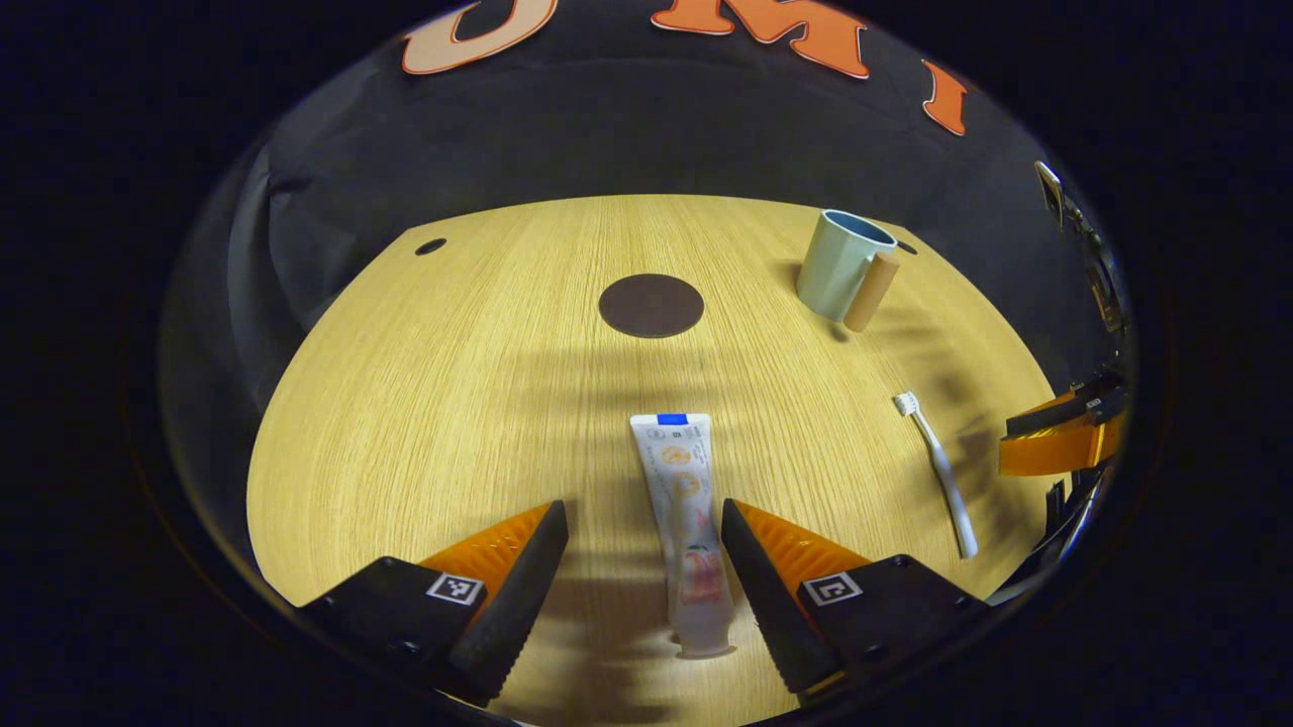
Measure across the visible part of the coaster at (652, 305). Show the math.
Actual size ≈ 9.1 cm
Edges: (598, 306), (703, 306)
Size in the image = 703 - 598 = 105 px
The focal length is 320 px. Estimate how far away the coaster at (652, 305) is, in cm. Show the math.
Depth = focal length · actual size / size in the image = 320 · 9.1 / 105 = 27.7 cm
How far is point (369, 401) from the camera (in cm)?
20.3
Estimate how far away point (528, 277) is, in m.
0.31
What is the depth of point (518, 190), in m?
0.45
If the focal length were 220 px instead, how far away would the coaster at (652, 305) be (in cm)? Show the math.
Depth = focal length · actual size / size in the image = 220 · 9.1 / 105 = 19.1 cm
